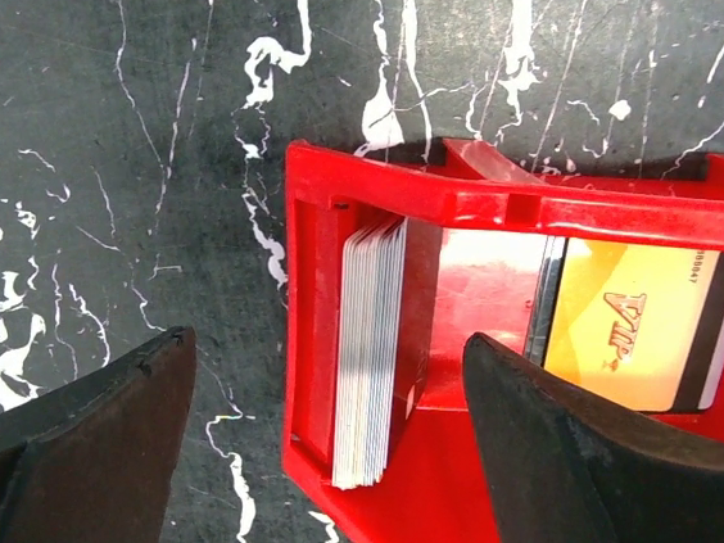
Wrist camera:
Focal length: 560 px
Taking 10 inches as the threshold, is the surface at 336,149 beyond it from the camera? True or false? false
Taking 3.5 inches as the threshold, is the surface at 647,69 beyond it from the camera? True or false? true
Taking 10 inches as the threshold, is the surface at 222,98 beyond it from the camera? True or false? false
Taking 20 inches as the threshold, is the surface at 688,351 beyond it from the camera? True or false? false
Taking 20 inches as the threshold, is the surface at 253,179 beyond it from the camera? True or false? false
